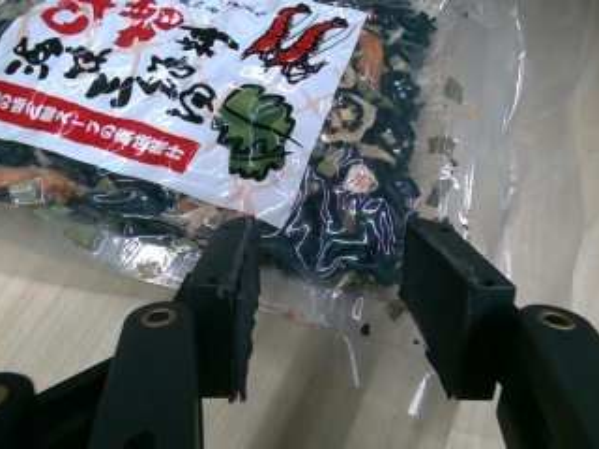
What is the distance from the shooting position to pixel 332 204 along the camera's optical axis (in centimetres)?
12.4

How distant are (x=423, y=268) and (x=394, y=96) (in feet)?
0.262

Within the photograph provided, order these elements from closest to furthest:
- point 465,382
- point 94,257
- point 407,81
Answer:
point 465,382
point 94,257
point 407,81

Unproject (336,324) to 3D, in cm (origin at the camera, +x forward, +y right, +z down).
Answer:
(11.8, 1.1, 2.9)

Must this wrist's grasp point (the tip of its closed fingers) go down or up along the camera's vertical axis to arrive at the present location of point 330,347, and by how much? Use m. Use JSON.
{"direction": "down", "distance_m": 0.028}

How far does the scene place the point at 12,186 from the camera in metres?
0.123

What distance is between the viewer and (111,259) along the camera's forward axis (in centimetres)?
12.1

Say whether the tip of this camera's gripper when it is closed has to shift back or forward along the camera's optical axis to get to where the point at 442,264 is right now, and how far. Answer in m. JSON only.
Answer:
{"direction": "back", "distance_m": 0.034}

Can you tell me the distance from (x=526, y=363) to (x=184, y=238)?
9.1 cm

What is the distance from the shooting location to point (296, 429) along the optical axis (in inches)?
4.30

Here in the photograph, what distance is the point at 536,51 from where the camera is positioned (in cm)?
17.6

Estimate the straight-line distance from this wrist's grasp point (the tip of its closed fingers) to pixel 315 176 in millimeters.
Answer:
26

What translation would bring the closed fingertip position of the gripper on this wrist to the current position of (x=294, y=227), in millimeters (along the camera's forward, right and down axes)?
(7, -10, -7)

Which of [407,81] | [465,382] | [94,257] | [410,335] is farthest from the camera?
[407,81]

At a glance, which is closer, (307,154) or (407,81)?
(307,154)

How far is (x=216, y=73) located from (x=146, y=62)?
25 mm

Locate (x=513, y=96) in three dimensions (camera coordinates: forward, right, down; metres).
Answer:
(0.164, 0.087, -0.052)

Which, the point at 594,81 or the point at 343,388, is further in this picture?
the point at 594,81

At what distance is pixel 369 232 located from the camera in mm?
122

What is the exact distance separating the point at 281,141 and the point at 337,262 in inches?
1.71

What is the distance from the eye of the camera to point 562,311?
6.9 cm

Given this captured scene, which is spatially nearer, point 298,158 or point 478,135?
point 298,158

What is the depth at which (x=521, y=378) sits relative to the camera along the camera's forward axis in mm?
66

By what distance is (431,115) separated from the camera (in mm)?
147

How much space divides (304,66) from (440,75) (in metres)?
0.055

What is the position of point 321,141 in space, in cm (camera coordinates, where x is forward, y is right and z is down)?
(13.2, 0.7, -2.7)

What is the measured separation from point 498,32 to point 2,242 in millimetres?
212
